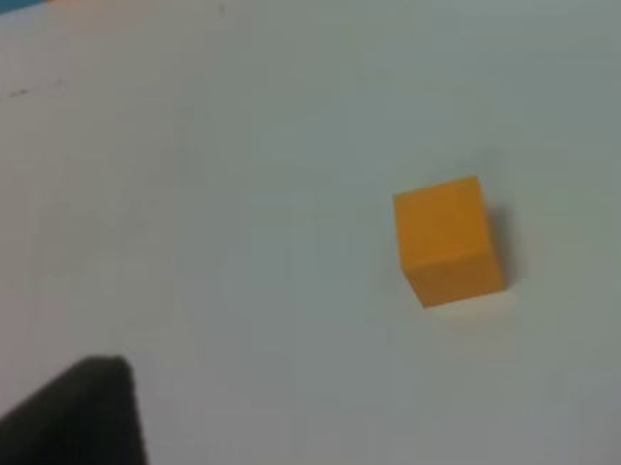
[request] From fingertips to the orange block at [449, 240], what's the distance? Measure in centimeters. Number only.
[reply] 20
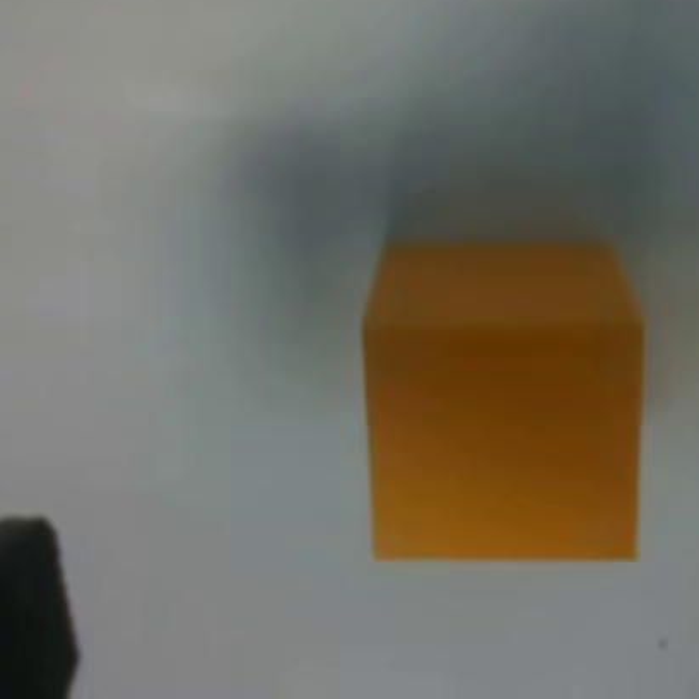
[request] From fingertips to the matte orange cube at [503, 400], what's the distance? Measure in centimeters. Number only.
[reply] 3
